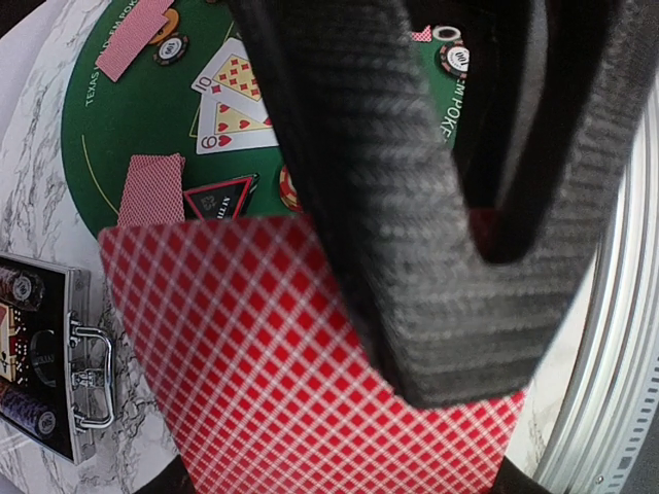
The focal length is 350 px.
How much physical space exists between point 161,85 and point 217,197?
14.3 centimetres

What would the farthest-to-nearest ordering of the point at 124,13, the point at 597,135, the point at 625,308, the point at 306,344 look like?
the point at 124,13, the point at 625,308, the point at 306,344, the point at 597,135

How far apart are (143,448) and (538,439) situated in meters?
0.369

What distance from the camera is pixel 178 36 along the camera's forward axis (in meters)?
0.281

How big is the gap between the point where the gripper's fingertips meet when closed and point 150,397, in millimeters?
259

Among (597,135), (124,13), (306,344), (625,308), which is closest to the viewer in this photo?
(597,135)

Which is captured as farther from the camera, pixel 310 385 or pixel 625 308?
pixel 625 308

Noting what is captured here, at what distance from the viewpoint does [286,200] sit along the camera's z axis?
258mm

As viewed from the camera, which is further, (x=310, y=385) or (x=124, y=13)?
(x=124, y=13)

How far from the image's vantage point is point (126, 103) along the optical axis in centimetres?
28.5

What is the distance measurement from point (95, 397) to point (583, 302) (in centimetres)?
47.0

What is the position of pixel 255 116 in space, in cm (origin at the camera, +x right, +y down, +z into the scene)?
(-6.7, -11.5, 27.1)

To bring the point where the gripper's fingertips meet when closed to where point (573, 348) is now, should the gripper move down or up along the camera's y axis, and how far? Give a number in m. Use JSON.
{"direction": "down", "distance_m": 0.028}

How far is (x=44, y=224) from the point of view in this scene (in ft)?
0.952

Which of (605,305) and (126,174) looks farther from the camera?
(126,174)

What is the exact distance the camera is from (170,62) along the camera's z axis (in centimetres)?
28.0

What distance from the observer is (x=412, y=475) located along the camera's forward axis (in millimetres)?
56

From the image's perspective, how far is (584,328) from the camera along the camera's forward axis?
0.242 m

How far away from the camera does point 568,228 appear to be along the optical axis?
0.091 ft

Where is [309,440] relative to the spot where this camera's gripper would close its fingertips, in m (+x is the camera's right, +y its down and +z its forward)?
(-0.006, -0.020, -0.037)

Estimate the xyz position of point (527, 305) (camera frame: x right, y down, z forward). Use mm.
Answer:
(18, 5, 29)

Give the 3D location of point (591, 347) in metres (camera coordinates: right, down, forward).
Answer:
(0.225, 0.082, 0.241)

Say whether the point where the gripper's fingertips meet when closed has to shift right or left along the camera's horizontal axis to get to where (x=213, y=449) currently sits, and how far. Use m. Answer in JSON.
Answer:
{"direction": "left", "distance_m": 0.025}

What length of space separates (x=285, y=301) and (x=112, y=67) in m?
0.396

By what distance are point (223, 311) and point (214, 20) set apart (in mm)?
353

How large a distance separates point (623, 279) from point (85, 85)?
0.588 m

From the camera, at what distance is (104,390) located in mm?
263
